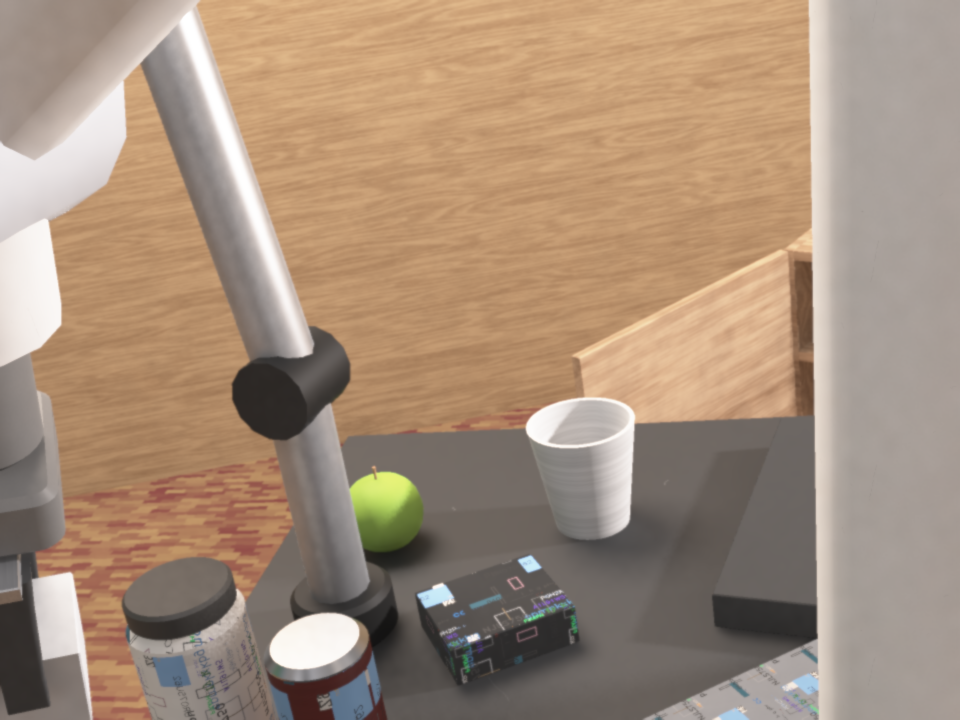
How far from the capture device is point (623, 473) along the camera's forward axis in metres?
0.889

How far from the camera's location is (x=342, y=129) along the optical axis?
9.146 ft

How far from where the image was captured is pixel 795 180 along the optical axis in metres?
2.979

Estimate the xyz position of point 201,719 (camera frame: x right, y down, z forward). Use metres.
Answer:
(-0.147, 0.190, 0.646)

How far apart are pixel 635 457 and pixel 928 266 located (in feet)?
2.372

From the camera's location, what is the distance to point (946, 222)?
290 millimetres

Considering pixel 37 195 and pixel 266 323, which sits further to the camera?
pixel 266 323

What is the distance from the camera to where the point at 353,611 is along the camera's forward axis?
807 millimetres

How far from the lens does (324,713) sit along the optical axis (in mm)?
594

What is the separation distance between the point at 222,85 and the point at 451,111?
2136mm

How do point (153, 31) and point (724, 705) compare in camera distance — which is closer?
point (153, 31)

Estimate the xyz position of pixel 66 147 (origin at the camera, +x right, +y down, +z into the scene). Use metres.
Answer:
(-0.127, -0.065, 0.375)

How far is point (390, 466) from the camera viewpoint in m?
1.062

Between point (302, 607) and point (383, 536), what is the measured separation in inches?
4.16

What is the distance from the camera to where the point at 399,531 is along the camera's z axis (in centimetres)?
90.7

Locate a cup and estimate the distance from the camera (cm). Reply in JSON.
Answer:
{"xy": [586, 470], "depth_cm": 87.3}

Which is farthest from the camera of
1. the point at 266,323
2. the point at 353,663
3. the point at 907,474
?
the point at 266,323

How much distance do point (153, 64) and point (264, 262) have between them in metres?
0.128
